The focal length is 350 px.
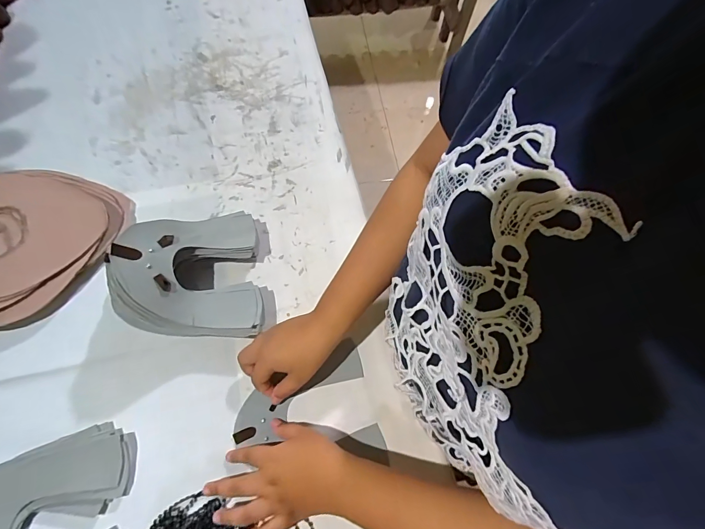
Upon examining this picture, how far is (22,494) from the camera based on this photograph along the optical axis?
14.23 inches

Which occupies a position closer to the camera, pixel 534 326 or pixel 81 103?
pixel 534 326

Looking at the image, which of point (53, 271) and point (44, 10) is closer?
point (53, 271)

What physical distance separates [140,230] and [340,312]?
0.813 feet

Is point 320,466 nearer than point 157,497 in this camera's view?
Yes

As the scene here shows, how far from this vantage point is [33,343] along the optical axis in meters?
0.44

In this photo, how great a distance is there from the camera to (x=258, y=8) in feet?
2.41

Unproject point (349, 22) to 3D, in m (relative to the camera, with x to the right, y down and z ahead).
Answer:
(-0.013, -1.176, 1.714)

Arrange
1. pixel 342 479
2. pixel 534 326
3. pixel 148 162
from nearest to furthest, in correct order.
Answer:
pixel 534 326 < pixel 342 479 < pixel 148 162

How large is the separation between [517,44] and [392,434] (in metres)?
0.39

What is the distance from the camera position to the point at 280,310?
47.3cm

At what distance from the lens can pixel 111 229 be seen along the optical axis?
0.49m

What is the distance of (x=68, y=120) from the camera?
0.58m

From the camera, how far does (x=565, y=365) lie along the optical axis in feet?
0.53

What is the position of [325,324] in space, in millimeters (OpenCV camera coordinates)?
(-30, 66, 386)

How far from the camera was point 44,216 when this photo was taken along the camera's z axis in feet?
1.49

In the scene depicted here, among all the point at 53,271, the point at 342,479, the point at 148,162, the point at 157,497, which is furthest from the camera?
the point at 148,162

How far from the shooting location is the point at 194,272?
0.49 metres

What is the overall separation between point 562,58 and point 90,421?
542mm

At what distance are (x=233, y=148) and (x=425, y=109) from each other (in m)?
1.36

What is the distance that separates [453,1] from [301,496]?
2.01 metres

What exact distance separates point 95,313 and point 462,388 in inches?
18.03

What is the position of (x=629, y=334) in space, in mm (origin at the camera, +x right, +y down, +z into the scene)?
(114, 29, 145)
